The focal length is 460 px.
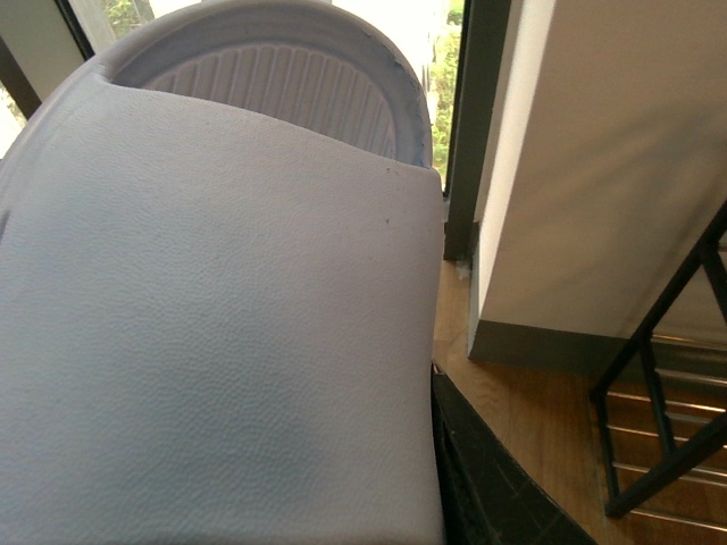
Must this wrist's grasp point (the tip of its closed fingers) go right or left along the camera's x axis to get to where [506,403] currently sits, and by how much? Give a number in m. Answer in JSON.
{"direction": "right", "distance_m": 0.214}

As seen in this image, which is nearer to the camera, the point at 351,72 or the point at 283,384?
the point at 283,384

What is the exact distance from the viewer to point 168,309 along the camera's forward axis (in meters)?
0.060

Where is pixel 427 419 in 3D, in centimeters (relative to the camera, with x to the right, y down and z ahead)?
(1.0, 2.3, 7.3)

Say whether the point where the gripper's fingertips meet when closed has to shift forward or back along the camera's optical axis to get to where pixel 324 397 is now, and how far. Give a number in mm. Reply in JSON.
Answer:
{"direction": "back", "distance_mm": 39}

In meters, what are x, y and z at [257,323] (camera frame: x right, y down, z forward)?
(-0.014, 0.006, 0.062)

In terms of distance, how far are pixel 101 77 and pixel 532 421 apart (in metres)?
0.723

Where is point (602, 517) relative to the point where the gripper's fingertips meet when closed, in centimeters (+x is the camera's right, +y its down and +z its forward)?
(31.0, 29.6, 49.6)

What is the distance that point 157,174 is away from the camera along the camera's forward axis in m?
0.067

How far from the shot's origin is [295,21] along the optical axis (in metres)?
0.093

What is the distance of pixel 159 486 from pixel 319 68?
87 mm

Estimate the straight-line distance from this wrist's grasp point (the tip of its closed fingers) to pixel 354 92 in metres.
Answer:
0.065

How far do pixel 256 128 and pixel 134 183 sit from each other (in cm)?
2.0

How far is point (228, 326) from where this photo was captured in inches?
2.41

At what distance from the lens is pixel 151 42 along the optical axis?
0.273ft

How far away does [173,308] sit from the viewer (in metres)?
0.061

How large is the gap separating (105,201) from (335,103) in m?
0.058

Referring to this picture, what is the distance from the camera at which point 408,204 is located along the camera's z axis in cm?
8.1

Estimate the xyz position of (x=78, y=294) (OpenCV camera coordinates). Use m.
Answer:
(-0.039, 0.002, 0.061)

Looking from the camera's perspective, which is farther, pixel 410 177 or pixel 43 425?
pixel 410 177

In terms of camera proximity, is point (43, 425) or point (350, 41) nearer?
point (43, 425)

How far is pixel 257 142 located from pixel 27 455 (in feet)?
0.172

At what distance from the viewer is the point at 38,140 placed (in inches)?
2.79

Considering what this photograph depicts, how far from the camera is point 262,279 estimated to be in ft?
0.210

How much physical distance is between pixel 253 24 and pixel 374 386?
0.076 metres
